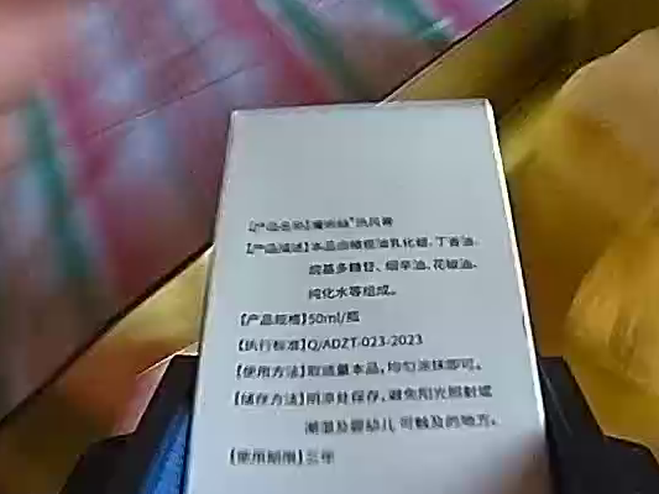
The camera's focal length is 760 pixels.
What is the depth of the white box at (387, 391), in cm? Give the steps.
Real size ≈ 4.9 cm
Opposite edges: (194, 402), (539, 384)
Apparent size = √((539 - 194)² + (402 - 384)²) = 345 px
Depth = focal length · real size / apparent size = 760 · 4.9 / 345 = 10.8 cm
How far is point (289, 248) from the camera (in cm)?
12.1
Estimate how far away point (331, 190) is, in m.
0.128
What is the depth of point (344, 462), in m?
0.095
